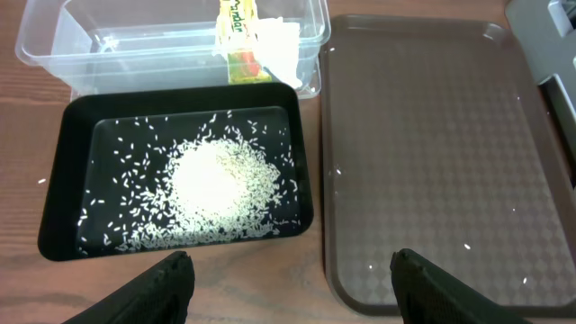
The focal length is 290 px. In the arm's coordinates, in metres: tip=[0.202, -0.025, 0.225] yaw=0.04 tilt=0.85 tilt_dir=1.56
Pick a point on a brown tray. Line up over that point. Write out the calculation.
Brown tray: pixel (446, 187)
Where the gripper would land: (276, 278)
Gap right in the image ≈ 0.202 m
Gap up in the image ≈ 0.103 m
Image right, in the arm's axes = (cos(yaw), sin(yaw)) = (cos(0.04), sin(0.04)) = (0.999, 0.040)
Image up, in the arm's axes = (-sin(yaw), cos(yaw)) = (-0.040, 0.999)
Move = gap right × image right + gap up × image up = 0.202 × (0.999, 0.040) + 0.103 × (-0.040, 0.999) = (0.198, 0.111) m
New position = tip + move = (0.202, -0.025) + (0.198, 0.111) = (0.400, 0.086) m
Distance to move = √(0.198² + 0.111²) = 0.227 m
Lined up already (within 0.02 m)? 0.227 ≥ 0.02, so no
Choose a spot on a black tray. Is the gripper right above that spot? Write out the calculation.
Black tray: pixel (176, 111)
Where the gripper would land: (276, 278)
Gap right in the image ≈ -0.131 m
Gap up in the image ≈ 0.195 m
Image right, in the arm's axes = (cos(yaw), sin(yaw)) = (cos(0.04), sin(0.04)) = (0.999, 0.040)
Image up, in the arm's axes = (-sin(yaw), cos(yaw)) = (-0.040, 0.999)
Move = gap right × image right + gap up × image up = -0.131 × (0.999, 0.040) + 0.195 × (-0.040, 0.999) = (-0.139, 0.190) m
New position = tip + move = (0.202, -0.025) + (-0.139, 0.190) = (0.063, 0.165) m
Distance to move = √((-0.139)² + 0.190²) = 0.235 m
Lined up (within 0.02 m)? 0.235 ≥ 0.02, so no
